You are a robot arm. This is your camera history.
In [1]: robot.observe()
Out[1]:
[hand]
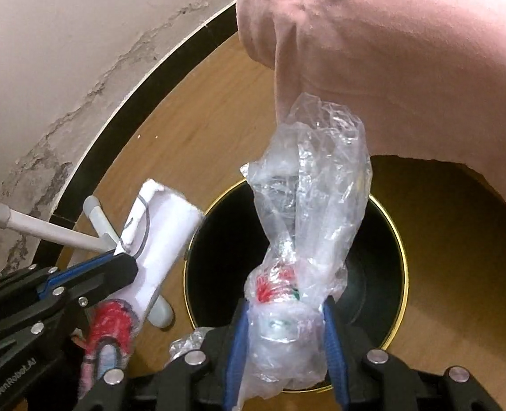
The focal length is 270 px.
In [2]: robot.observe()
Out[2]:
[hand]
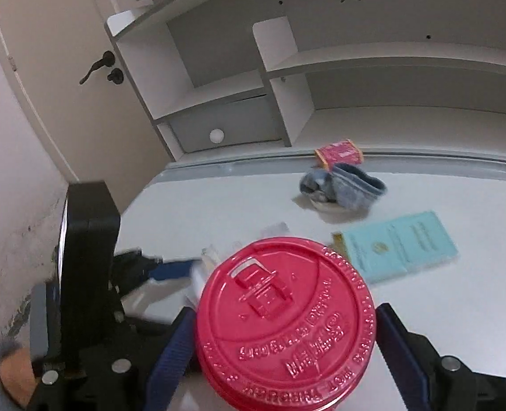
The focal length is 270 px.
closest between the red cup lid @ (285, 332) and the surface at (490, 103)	The red cup lid @ (285, 332)
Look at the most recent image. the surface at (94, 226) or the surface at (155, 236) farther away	The surface at (155, 236)
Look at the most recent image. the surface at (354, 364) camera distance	8.2 cm
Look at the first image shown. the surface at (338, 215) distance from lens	10.5 cm
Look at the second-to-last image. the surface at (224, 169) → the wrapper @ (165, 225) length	48.8 cm
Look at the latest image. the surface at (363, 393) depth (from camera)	14.0 cm
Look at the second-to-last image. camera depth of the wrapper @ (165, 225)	15.4 cm
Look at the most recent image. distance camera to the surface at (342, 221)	26.6 cm
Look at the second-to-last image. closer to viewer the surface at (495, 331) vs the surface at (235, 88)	The surface at (495, 331)
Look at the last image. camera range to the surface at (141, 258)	24.2 cm
